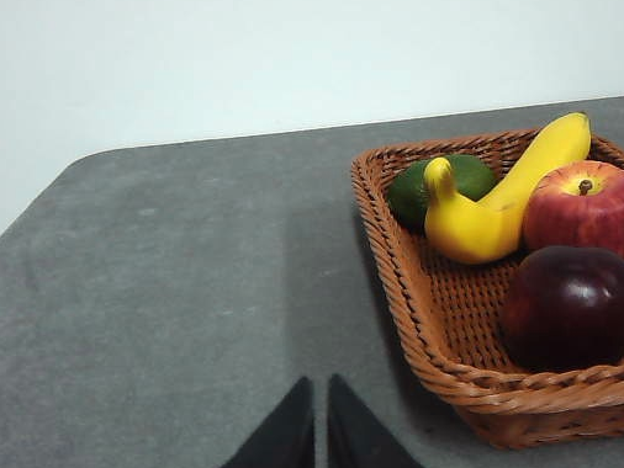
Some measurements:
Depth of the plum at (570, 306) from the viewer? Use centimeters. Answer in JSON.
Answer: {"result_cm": 25.2}
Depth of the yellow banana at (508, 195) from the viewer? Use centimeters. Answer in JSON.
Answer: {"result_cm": 36.9}
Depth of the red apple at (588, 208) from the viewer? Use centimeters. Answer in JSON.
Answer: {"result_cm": 31.0}
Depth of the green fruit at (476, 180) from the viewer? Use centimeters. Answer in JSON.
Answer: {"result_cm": 40.2}
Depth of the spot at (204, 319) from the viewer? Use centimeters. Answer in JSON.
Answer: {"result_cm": 37.3}
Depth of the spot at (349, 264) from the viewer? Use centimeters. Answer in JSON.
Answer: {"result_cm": 41.9}
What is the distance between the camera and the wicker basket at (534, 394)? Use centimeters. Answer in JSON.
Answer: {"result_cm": 20.7}
